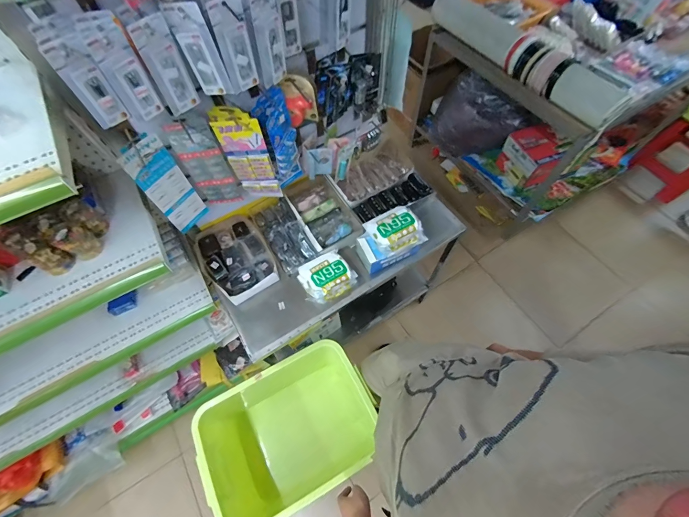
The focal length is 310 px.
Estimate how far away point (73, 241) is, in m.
0.661
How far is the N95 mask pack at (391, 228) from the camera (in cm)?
92.0
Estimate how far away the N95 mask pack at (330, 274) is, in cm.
94.4
